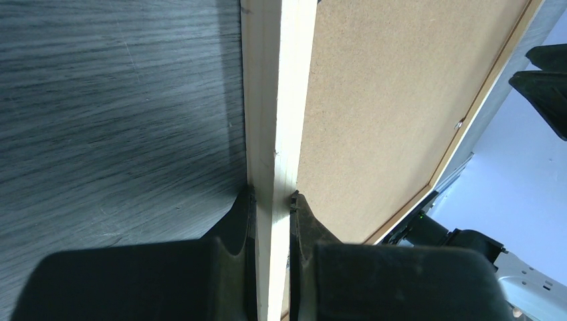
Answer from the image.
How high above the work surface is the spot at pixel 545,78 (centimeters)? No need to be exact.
6
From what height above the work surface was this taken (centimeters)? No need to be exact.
9
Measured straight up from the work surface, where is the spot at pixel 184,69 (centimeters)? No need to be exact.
0
